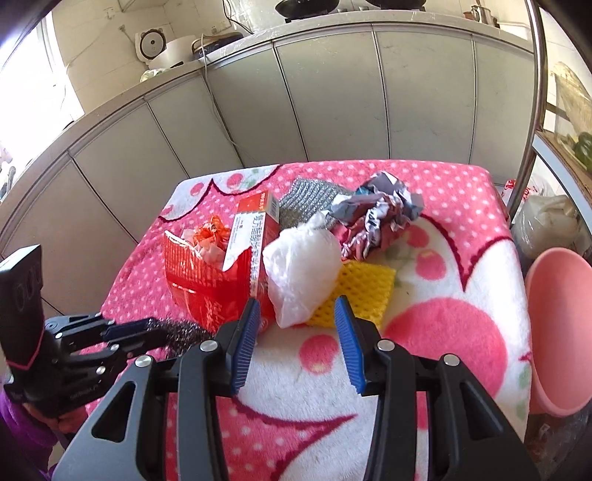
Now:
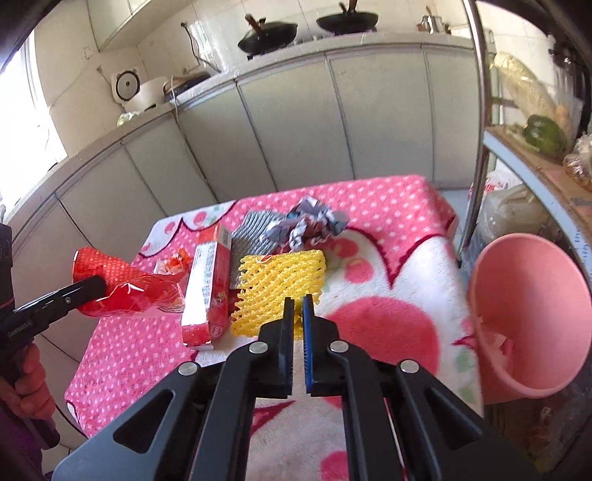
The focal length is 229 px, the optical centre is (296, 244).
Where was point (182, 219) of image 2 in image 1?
[212, 180]
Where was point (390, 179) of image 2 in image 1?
[455, 166]
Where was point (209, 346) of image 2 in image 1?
hidden
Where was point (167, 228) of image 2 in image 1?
[193, 189]
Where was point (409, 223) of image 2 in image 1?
[478, 219]
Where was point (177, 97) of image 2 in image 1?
[207, 55]
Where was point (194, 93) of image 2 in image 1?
[225, 52]
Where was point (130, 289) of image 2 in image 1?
moved
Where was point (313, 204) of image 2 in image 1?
[392, 182]
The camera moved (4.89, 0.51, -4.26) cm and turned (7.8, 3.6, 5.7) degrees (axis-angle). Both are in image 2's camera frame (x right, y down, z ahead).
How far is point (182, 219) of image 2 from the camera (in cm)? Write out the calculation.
In image 1: (212, 180)
Lens distortion: too large to triangulate
Estimated depth ≈ 40.8 cm
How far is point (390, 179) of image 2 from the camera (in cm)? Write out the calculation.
In image 1: (455, 166)
Lens distortion: too large to triangulate
Estimated depth ≈ 30.1 cm
